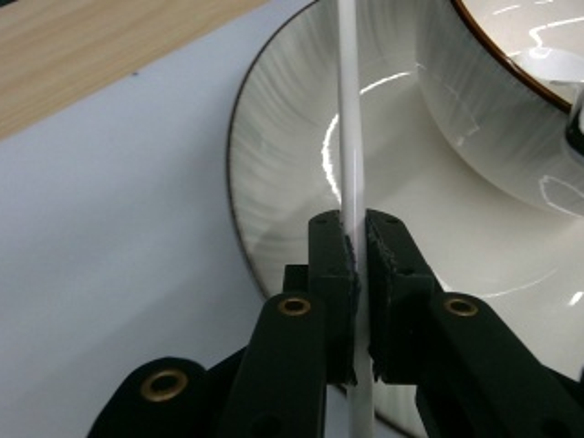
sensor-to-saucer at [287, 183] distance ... 14.2 centimeters
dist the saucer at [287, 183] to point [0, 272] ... 10.2 centimeters
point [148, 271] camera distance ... 14.1 centimeters
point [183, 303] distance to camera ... 13.7 centimeters
